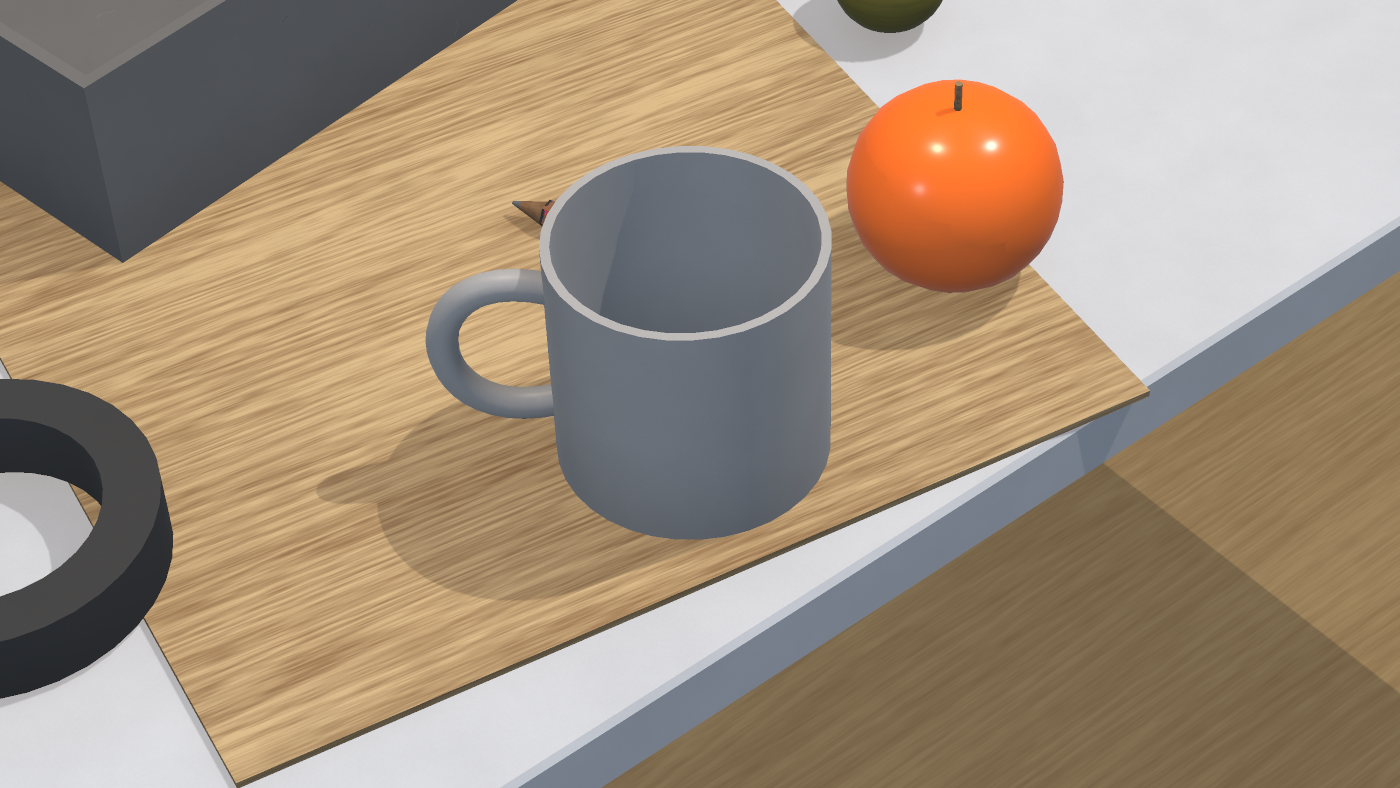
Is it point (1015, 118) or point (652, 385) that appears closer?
point (652, 385)

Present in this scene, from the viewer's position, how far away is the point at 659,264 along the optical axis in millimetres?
925

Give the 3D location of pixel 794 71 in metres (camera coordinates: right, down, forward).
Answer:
(0.034, -0.116, 1.055)

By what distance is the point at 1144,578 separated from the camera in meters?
1.902

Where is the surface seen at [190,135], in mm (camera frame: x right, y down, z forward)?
(-171, -87, 987)

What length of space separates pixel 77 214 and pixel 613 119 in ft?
0.619

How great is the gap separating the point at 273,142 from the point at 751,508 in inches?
9.57

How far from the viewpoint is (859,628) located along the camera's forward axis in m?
1.878

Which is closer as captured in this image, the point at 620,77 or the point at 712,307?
the point at 712,307

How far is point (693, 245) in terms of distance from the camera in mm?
921

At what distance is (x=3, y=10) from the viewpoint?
108.9 centimetres

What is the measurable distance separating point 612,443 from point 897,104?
15.7 cm

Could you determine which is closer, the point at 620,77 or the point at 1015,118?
the point at 1015,118

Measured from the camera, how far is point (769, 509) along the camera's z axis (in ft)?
2.933

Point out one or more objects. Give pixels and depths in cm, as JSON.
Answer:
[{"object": "mug", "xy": [672, 396], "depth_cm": 85.1}]

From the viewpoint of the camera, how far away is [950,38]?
1070 mm

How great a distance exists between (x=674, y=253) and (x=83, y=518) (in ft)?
0.660

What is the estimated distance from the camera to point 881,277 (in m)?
0.975
